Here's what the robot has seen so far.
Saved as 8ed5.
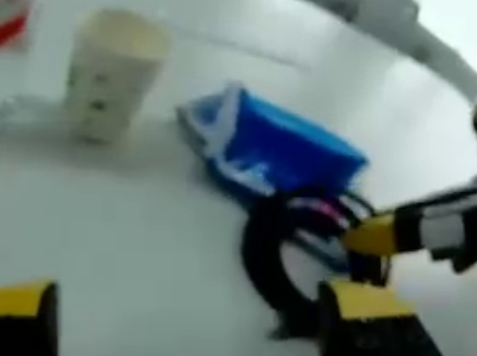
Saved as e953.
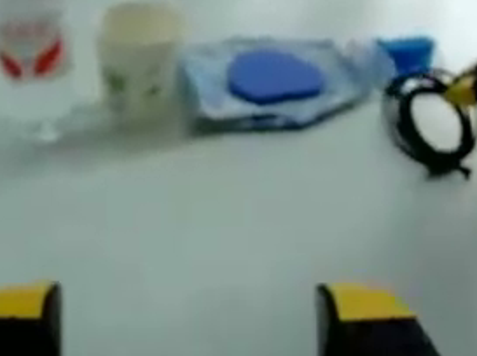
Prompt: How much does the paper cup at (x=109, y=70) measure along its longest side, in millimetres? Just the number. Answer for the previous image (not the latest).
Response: 98

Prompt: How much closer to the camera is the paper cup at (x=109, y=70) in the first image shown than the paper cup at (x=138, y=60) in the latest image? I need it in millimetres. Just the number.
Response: 37

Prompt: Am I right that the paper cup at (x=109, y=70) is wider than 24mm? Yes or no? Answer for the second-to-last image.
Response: yes

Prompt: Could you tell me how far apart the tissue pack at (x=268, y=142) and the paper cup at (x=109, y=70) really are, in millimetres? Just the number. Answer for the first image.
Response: 138

